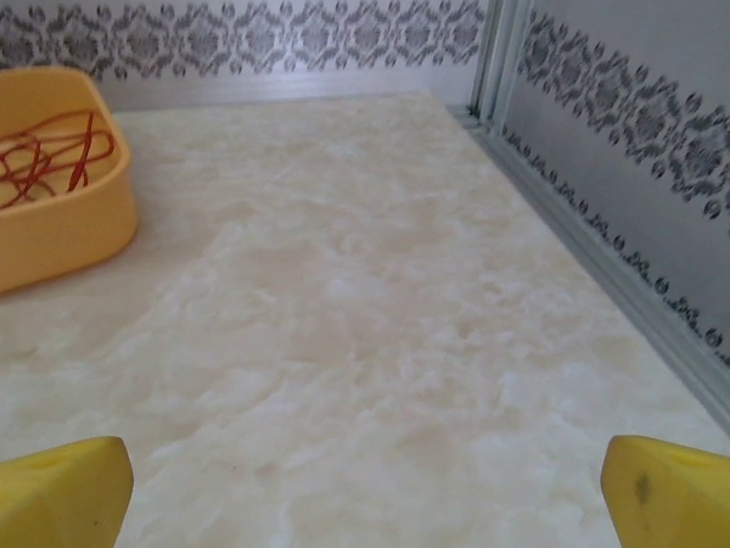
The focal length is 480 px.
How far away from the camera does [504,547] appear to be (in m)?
0.21

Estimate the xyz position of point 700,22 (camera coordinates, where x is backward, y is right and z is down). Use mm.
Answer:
(-343, 241, -180)

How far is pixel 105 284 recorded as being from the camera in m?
0.33

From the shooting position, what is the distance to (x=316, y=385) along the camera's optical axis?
27.5 cm

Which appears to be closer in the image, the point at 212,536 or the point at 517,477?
the point at 212,536

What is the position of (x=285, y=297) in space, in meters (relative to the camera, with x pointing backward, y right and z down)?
(-0.326, -0.054, 0.016)

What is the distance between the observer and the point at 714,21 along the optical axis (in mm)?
332

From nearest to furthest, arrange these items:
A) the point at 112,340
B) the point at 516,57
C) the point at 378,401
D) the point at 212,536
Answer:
the point at 212,536
the point at 378,401
the point at 112,340
the point at 516,57

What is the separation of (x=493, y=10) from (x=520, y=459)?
51.0cm

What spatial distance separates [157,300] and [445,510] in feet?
0.73

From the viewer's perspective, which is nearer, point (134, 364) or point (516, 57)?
point (134, 364)

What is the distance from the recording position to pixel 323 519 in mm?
220

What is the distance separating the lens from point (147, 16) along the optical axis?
48.1 cm

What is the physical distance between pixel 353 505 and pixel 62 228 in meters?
0.24

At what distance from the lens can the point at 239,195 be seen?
0.42 meters

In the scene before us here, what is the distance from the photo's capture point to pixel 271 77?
0.55 metres

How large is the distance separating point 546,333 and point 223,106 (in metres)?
0.43
